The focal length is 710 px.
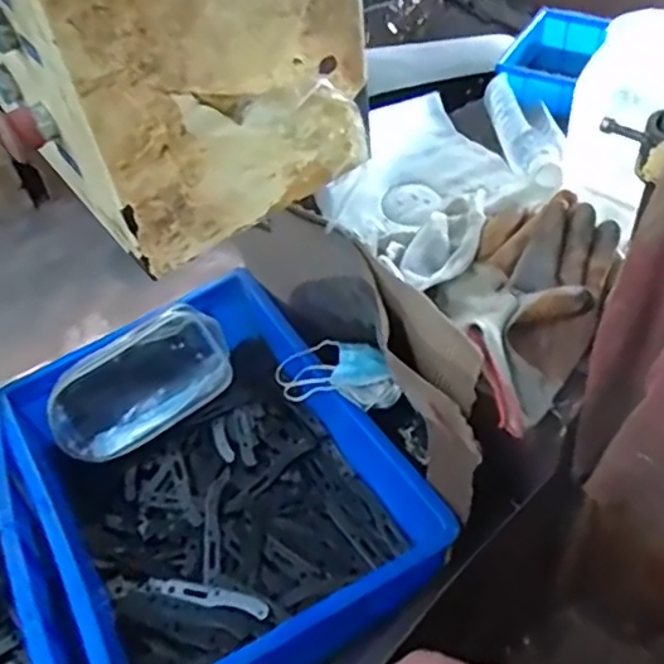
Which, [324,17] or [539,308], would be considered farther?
[539,308]

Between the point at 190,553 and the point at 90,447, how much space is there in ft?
0.54

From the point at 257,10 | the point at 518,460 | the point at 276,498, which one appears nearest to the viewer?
the point at 257,10

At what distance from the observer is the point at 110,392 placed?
82.9 cm

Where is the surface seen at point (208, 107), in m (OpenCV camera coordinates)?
(-0.077, -0.141, 0.440)

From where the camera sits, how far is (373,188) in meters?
0.71

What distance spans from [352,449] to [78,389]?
31.1 cm

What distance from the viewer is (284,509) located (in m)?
0.79

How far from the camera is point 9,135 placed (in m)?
0.47

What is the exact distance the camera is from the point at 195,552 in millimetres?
765

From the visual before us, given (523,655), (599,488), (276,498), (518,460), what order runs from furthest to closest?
1. (276,498)
2. (523,655)
3. (518,460)
4. (599,488)

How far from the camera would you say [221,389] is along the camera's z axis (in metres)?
0.86

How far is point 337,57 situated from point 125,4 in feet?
0.52

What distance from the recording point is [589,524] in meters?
0.55

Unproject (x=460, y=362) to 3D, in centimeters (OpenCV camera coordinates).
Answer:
(9.8, 2.1, 54.3)

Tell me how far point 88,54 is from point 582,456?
45.3 cm

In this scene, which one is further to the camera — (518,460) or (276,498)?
(276,498)

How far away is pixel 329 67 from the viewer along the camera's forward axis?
0.48 metres

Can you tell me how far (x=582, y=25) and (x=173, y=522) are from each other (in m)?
0.83

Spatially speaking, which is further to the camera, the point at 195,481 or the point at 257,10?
the point at 195,481

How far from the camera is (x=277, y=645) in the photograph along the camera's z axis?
0.60 m

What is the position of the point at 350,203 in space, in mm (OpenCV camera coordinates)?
(19, -127, 687)

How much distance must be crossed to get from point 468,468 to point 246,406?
0.32 meters
